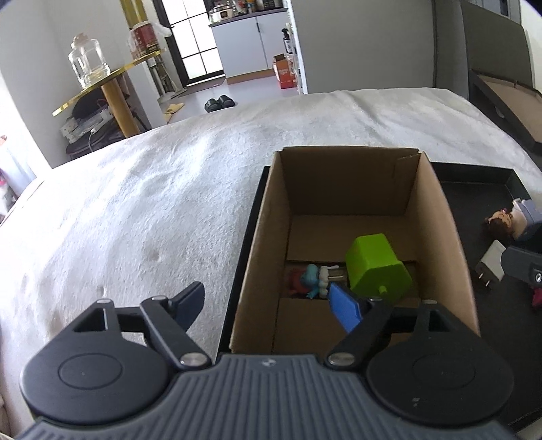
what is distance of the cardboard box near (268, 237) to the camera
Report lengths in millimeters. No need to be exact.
About 197 mm
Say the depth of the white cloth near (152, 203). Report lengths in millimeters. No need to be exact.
About 409 mm
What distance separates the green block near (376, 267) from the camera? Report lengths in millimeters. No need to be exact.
About 178 mm
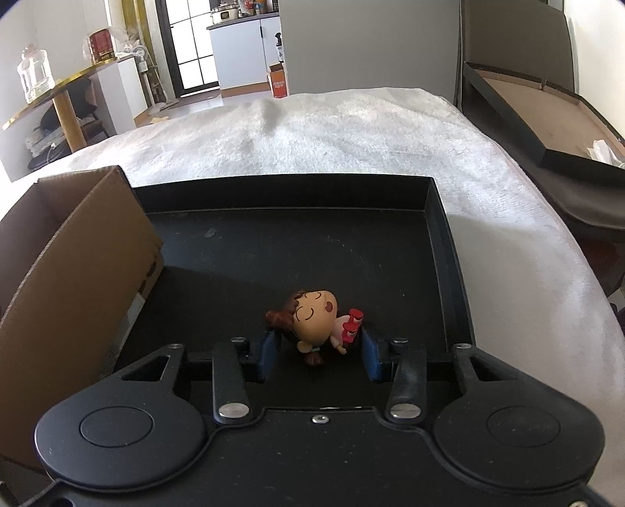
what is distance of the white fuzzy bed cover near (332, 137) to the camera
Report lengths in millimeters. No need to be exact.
About 368 mm
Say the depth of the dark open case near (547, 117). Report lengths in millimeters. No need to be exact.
About 398 mm
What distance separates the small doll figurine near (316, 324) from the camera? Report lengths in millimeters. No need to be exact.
About 122 mm
